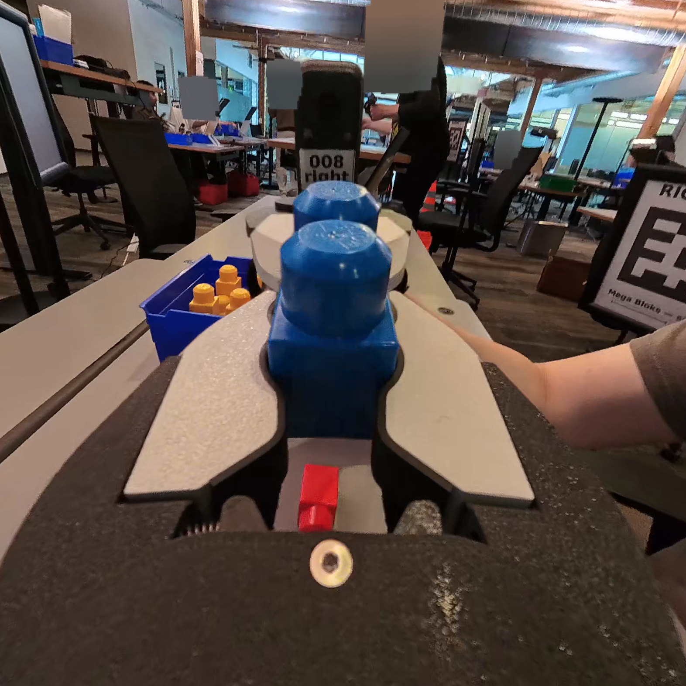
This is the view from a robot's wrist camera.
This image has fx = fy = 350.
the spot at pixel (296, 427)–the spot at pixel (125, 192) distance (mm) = 1345
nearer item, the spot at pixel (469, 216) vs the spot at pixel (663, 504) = spot at pixel (663, 504)
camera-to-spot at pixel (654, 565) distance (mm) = 396
